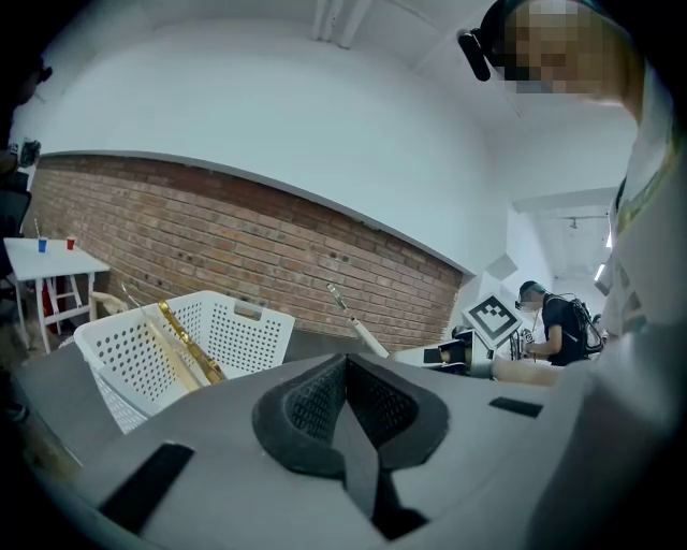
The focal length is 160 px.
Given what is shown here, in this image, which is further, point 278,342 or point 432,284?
point 432,284

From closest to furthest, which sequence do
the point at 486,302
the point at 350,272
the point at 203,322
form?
the point at 486,302
the point at 203,322
the point at 350,272

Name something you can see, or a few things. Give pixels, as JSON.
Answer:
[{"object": "gold hanger", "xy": [189, 345]}]

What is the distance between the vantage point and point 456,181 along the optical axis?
94.8cm

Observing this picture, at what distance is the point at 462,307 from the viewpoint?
1.173 meters

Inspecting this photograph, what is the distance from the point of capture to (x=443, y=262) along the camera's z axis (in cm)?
114.7

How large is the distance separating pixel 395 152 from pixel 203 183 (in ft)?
3.513

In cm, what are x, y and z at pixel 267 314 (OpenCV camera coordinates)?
(-20.1, 10.6, 39.5)

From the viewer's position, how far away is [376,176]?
2.511 ft

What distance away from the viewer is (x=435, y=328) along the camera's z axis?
1181 mm

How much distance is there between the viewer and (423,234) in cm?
89.2

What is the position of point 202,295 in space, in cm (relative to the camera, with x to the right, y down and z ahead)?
(-36.5, 5.6, 33.5)

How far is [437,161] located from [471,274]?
90.0cm

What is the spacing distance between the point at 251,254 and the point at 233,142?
21.89 inches

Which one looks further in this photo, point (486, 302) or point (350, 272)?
point (350, 272)

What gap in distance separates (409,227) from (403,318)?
0.609 metres

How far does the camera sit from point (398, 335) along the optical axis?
41.87 inches

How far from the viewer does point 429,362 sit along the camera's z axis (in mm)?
182
